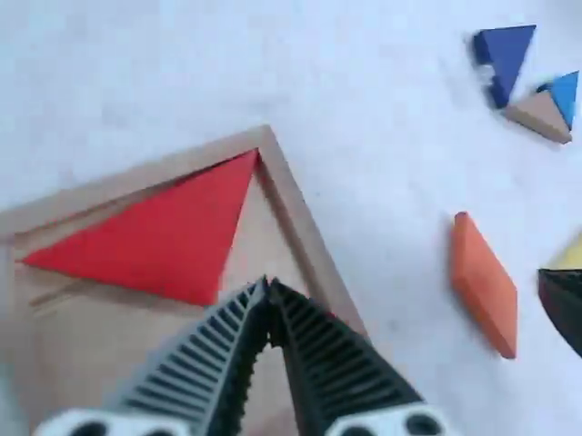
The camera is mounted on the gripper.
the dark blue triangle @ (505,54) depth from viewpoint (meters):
0.217
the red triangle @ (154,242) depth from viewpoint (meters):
0.149
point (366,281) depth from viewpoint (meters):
0.178
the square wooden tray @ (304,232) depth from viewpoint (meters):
0.170
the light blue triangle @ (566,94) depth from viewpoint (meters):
0.225
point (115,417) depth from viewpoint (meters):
0.076
